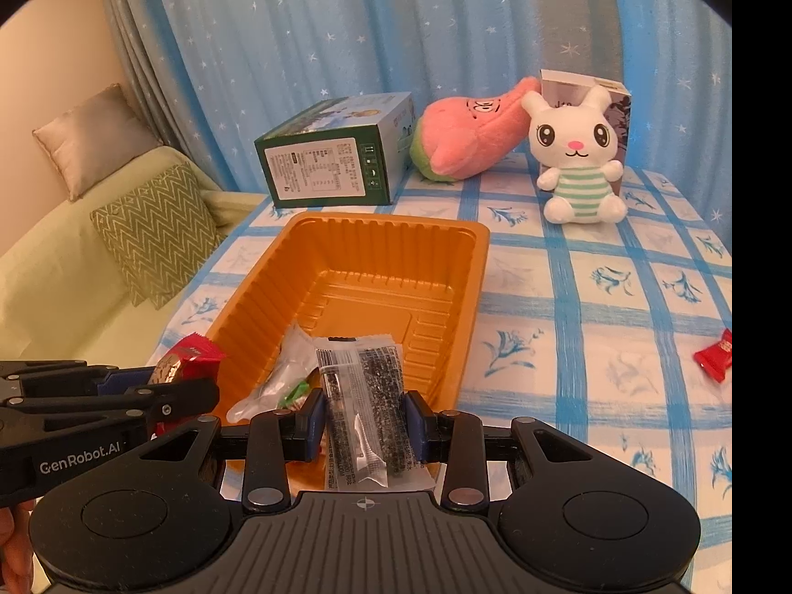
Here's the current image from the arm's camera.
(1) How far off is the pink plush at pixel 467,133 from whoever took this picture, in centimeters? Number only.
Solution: 42.5
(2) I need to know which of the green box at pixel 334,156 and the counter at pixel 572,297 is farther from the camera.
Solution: green box
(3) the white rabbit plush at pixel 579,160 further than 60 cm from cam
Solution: nope
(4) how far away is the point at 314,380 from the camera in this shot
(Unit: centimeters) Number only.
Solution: 29.8
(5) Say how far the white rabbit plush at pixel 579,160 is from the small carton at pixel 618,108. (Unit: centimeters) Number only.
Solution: 12.6
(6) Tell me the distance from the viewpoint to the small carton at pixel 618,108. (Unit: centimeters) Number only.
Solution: 30.2
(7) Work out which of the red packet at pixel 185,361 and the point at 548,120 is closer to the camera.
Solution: red packet at pixel 185,361
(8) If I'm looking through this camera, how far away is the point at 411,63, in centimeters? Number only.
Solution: 61.8
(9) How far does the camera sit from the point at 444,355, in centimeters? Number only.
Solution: 27.9
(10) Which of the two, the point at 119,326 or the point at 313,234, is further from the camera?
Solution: point at 119,326
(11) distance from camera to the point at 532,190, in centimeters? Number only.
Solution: 45.8
